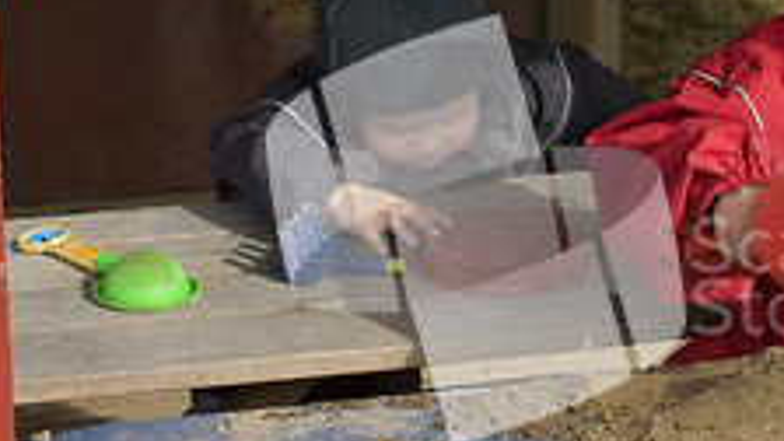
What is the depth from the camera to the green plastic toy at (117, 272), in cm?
303.3
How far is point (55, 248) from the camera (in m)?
3.273
